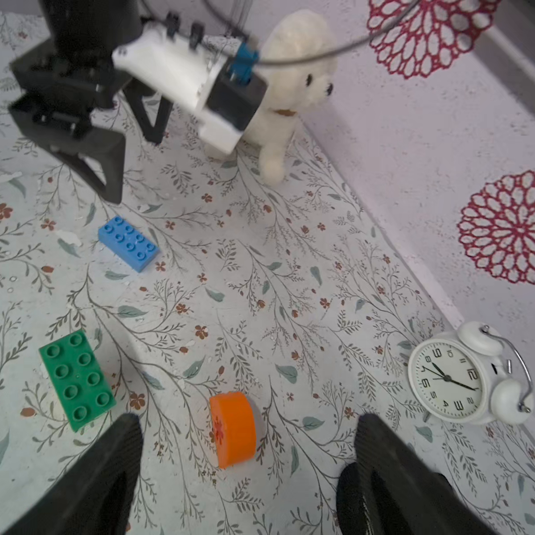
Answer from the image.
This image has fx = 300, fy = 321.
1. How far must the fingertips go to be at the orange dome? Use mm. No need to be exact.
around 224 mm
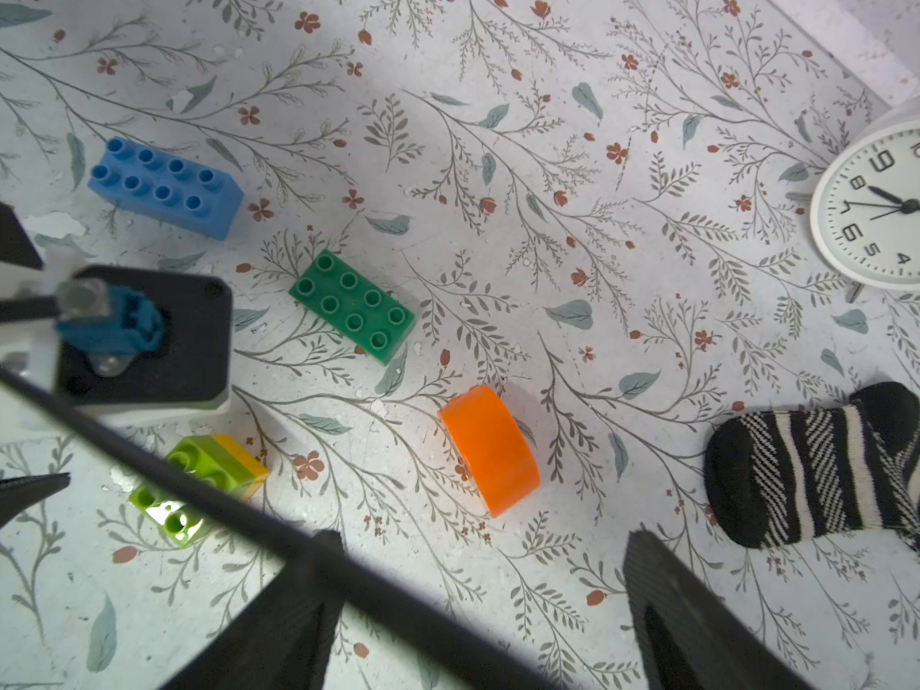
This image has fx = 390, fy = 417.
2. How far must the fingertips go to be at the orange half-round? Use mm. No need to be exact.
around 100 mm
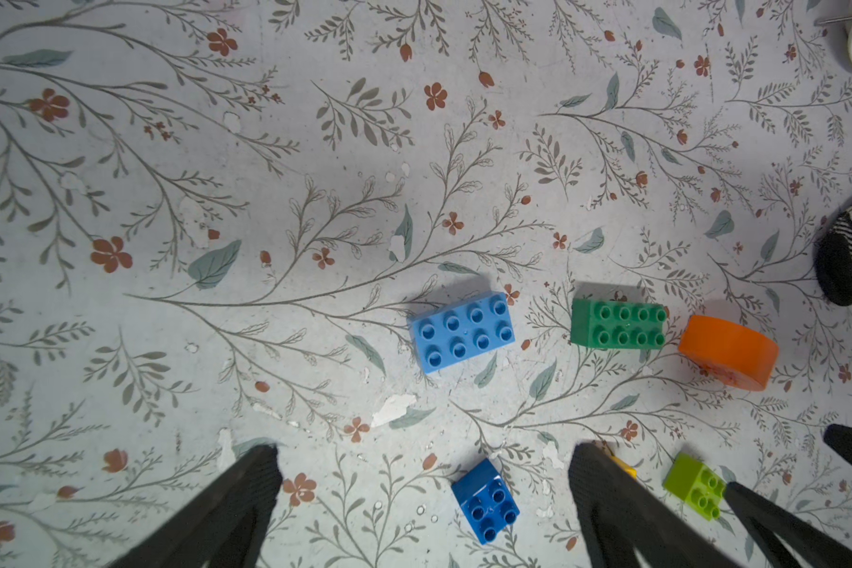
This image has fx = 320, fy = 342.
3. How far must the fingertips go to be at the dark-blue square? Use mm. No need to be exact.
around 143 mm
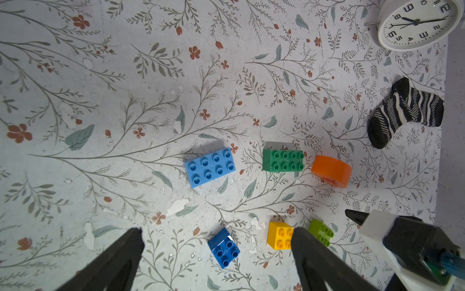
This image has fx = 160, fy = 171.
4. How far must the fingertips go to be at the dark-blue brick located at [223, 248]? Use mm. No need to be exact.
around 151 mm
